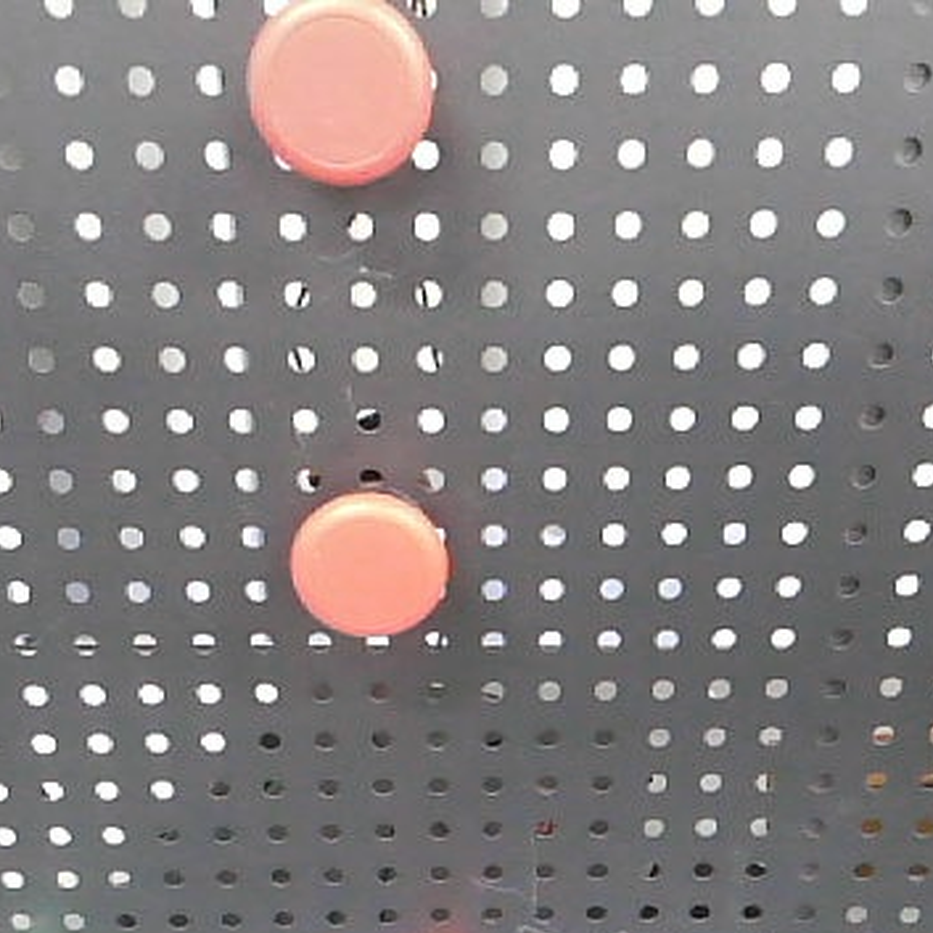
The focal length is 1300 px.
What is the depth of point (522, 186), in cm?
30.3
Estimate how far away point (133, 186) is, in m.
0.302
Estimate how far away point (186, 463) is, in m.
0.329
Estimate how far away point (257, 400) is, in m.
0.323
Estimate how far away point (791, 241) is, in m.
0.309
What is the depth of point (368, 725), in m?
0.366
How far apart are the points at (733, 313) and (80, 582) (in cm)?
18.1
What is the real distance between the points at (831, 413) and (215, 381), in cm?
15.4
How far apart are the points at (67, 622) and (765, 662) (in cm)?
19.0
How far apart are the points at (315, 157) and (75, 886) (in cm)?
22.7
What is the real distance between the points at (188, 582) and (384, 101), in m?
0.134
